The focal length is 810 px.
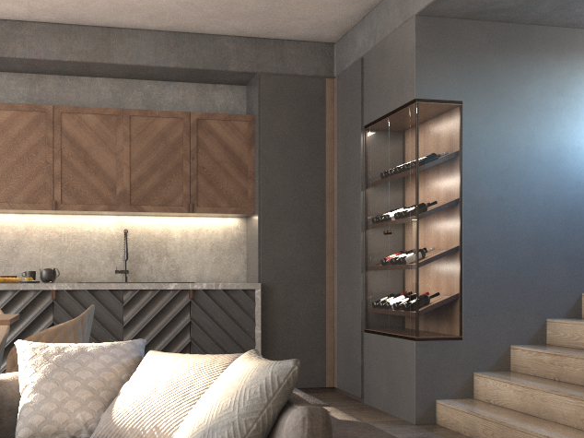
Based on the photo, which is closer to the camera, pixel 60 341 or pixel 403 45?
pixel 60 341

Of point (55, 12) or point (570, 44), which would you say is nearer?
point (570, 44)

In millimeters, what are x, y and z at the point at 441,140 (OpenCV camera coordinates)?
(1014, -526, 5604)

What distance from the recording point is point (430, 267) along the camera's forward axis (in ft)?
18.1

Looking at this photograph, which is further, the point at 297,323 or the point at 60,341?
the point at 297,323

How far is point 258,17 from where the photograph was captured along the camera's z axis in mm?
6579

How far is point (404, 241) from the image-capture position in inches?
224

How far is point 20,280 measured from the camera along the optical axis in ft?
21.8

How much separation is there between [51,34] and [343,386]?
3752mm

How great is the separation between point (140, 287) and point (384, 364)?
2.08 m

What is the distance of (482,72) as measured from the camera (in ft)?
18.8

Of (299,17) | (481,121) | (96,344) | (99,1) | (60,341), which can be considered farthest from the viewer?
(299,17)

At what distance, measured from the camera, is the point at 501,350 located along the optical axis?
5607mm

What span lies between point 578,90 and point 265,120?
253 centimetres

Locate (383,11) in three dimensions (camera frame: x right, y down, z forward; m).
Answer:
(0.68, -1.52, 6.18)

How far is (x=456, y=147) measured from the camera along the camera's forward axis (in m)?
5.63

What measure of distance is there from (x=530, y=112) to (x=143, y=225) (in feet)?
11.1

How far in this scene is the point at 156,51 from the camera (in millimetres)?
6873

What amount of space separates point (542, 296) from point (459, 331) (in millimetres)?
674

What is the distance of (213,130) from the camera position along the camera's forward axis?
7095 mm

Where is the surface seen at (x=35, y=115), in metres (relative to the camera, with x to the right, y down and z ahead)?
(-2.11, -0.84, 6.72)

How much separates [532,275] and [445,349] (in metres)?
0.83

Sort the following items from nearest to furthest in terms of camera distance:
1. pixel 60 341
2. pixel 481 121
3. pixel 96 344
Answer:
pixel 96 344
pixel 60 341
pixel 481 121
